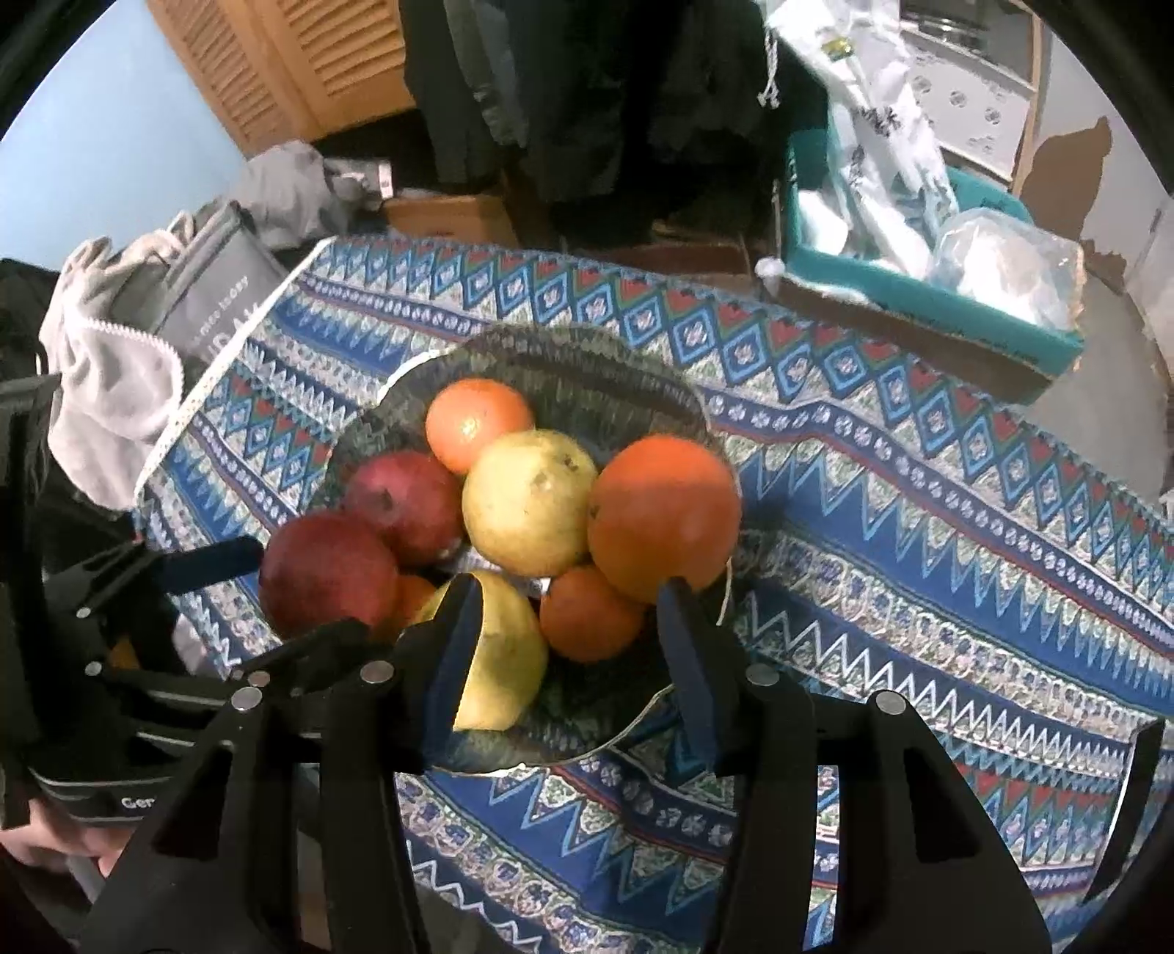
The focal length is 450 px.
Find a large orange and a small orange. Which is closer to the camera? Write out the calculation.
Large orange: at (663, 528), depth ≈ 15.8 cm
Small orange: at (591, 612), depth ≈ 18.8 cm
Compare the depths: 15.8 < 18.8
Closer to the camera: large orange
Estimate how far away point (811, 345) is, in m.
0.243
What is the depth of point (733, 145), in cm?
38.6
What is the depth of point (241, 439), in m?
0.348
